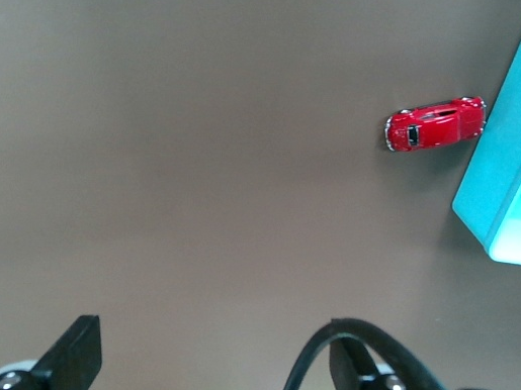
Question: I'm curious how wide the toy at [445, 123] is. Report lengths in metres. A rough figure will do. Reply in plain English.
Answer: About 0.04 m across.

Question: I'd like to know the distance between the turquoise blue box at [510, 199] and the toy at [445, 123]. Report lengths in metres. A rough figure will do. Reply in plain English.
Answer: Best guess: 0.09 m.

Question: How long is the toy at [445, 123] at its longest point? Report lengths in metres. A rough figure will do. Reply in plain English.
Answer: About 0.10 m, I think.

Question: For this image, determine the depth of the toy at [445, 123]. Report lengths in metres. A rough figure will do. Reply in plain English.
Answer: The depth is 0.39 m.

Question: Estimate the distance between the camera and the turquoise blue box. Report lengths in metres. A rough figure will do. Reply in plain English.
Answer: 0.36 m from the camera.

